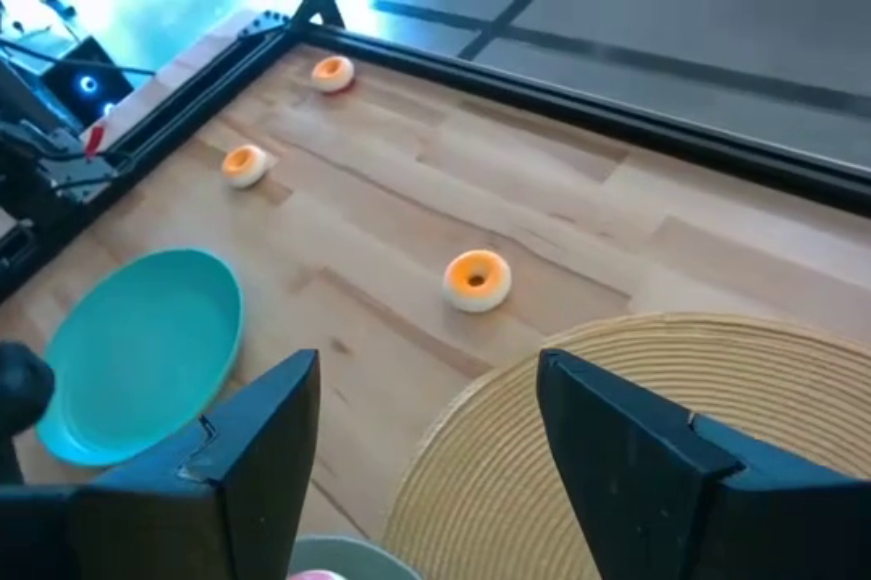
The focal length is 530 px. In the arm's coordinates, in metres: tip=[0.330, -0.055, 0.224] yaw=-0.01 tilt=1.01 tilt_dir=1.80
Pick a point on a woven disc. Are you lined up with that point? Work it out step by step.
Woven disc: at (789, 382)
Spot straight below the gripper: (555, 548)
Error right in the picture ≈ 0.142 m
Error up in the picture ≈ 0.080 m
Picture right, in the arm's axes = (cos(yaw), sin(yaw)) = (cos(-0.01), sin(-0.01)) = (1.000, -0.010)
Picture up, in the arm's axes = (-sin(yaw), cos(yaw)) = (0.010, 1.000)
Move = error right · picture right + error up · picture up = 0.142 · (1.000, -0.010) + 0.080 · (0.010, 1.000) = (0.143, 0.079) m
New position = tip + move = (0.330, -0.055) + (0.143, 0.079) = (0.473, 0.024) m
Distance to move = √(0.143² + 0.079²) = 0.163 m
Lined up (within 0.02 m)? 0.163 ≥ 0.02, so no
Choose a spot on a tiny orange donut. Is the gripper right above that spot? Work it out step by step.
Tiny orange donut: at (477, 277)
Spot straight below the gripper: (555, 548)
Error right in the picture ≈ -0.025 m
Error up in the picture ≈ 0.182 m
Picture right, in the arm's axes = (cos(yaw), sin(yaw)) = (cos(-0.01), sin(-0.01)) = (1.000, -0.010)
Picture up, in the arm's axes = (-sin(yaw), cos(yaw)) = (0.010, 1.000)
Move = error right · picture right + error up · picture up = -0.025 · (1.000, -0.010) + 0.182 · (0.010, 1.000) = (-0.023, 0.182) m
New position = tip + move = (0.330, -0.055) + (-0.023, 0.182) = (0.307, 0.127) m
Distance to move = √((-0.023)² + 0.182²) = 0.183 m
Lined up (within 0.02 m)? 0.183 ≥ 0.02, so no
